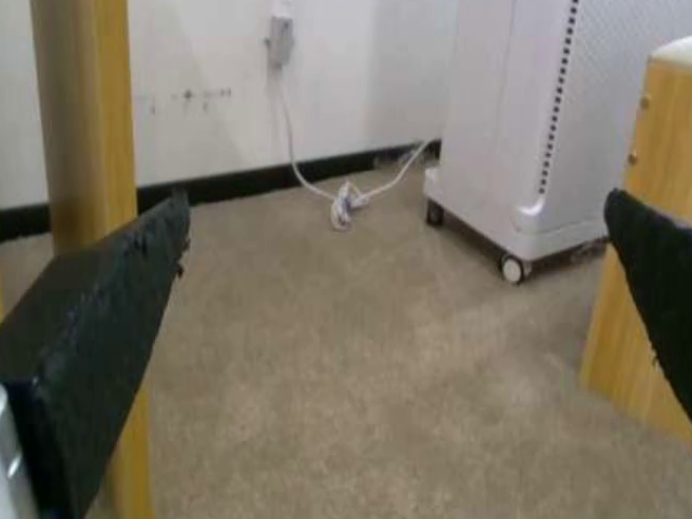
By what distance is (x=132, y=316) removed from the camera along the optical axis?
0.10 meters

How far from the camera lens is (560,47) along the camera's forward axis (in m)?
0.90

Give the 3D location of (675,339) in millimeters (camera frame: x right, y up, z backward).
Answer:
(63, -11, -96)

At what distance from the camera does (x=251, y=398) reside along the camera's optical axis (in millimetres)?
728

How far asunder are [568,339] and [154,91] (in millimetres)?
916

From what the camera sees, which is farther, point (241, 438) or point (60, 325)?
point (241, 438)

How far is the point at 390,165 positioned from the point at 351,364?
2.761ft

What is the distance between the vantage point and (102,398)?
85 millimetres

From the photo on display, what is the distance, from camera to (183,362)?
2.527 ft

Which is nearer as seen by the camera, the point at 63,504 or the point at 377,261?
the point at 63,504

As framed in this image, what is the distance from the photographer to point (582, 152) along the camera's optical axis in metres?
1.04

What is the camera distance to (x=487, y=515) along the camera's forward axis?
0.62 m

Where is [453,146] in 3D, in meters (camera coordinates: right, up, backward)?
(0.245, 0.196, -1.154)

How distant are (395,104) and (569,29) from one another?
679 millimetres

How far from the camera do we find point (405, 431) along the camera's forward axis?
2.324 feet

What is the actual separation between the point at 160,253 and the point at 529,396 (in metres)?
0.78

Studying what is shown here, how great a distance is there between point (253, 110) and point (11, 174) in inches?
20.27

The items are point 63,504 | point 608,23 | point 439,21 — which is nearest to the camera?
point 63,504

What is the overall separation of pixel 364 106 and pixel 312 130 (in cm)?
17.9

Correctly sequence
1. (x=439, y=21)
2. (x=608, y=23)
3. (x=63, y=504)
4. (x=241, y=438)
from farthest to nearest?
(x=439, y=21)
(x=608, y=23)
(x=241, y=438)
(x=63, y=504)

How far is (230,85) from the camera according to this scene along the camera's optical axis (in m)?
1.19

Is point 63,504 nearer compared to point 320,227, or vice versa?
point 63,504

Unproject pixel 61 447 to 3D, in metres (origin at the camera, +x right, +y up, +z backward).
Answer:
(-0.040, -0.020, -0.074)
